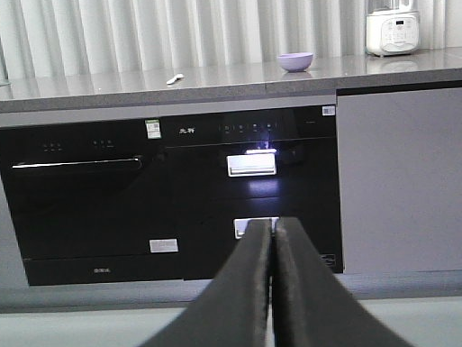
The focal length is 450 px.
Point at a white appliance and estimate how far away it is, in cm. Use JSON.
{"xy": [392, 33], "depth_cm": 175.8}
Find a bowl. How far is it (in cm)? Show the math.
Location: (295, 62)
Opposite edges: (278, 62), (311, 62)
Apparent size = 311 − 278 = 33 px
Physical size ≈ 11.4 cm
Depth = focal length × physical size ÷ apparent size = 450 × 11.4 ÷ 33 = 155.5 cm
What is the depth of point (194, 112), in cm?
146.3
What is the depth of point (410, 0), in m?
1.765
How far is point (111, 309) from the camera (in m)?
1.690
